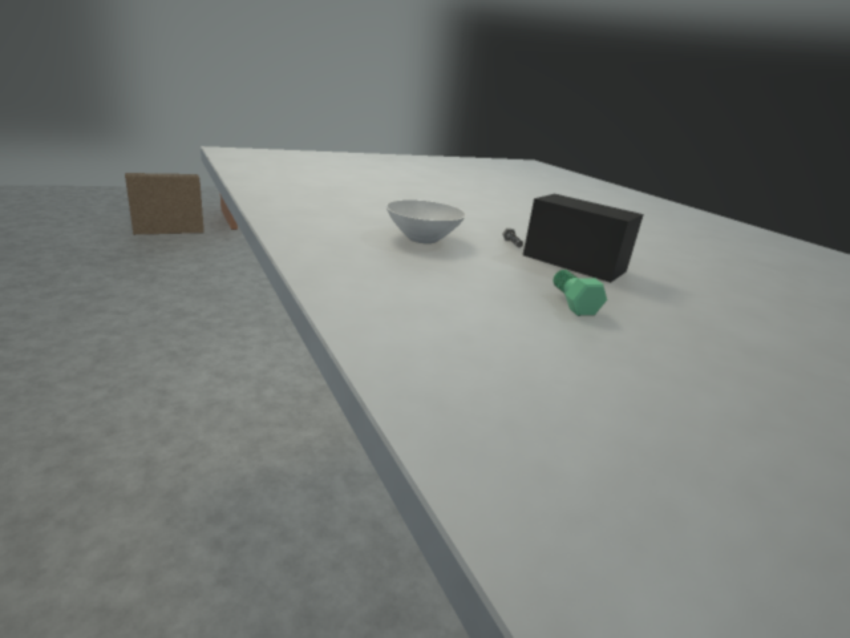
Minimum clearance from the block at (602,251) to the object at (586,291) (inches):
2.8 inches
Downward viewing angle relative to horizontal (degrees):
25°
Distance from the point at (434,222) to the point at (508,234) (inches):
4.9 inches
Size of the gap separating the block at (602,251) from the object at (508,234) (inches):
0.4 inches
